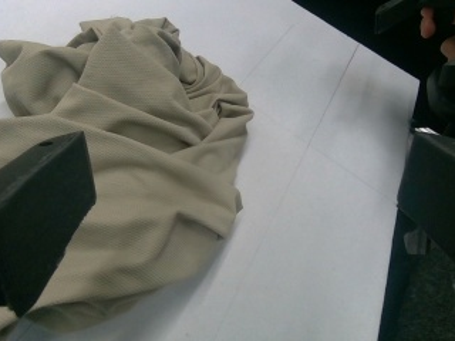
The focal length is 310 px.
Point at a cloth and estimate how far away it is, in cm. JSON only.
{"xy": [120, 87], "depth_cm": 16.6}
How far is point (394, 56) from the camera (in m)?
0.471
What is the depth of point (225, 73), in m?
0.323
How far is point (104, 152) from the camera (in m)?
0.159
